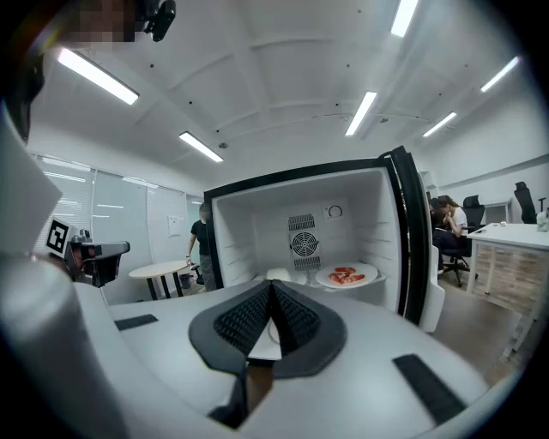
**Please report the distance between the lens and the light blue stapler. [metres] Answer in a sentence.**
This image doesn't seem to have a light blue stapler in it.

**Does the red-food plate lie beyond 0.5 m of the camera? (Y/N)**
N

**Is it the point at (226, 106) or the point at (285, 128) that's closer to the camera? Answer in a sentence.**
Between the point at (226, 106) and the point at (285, 128), the lens is nearest to the point at (226, 106).

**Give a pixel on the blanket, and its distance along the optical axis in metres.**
I don't see the blanket anywhere in the frame.

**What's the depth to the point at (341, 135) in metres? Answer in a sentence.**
In camera coordinates, the point at (341, 135) has a depth of 3.17 m.

